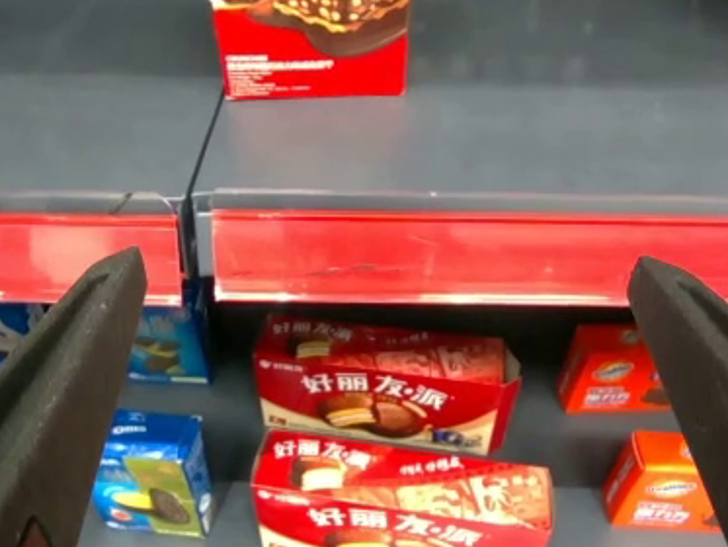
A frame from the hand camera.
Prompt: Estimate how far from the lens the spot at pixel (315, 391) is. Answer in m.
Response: Approximately 0.606 metres.

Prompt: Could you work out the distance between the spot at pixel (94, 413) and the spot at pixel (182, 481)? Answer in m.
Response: Approximately 0.455 metres.

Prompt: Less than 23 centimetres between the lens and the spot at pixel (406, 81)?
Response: No.

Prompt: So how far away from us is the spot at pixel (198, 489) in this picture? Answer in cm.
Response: Approximately 53.1 centimetres.

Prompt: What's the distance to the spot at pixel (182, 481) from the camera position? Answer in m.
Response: Approximately 0.511 metres.

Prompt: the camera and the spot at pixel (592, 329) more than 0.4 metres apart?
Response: Yes.

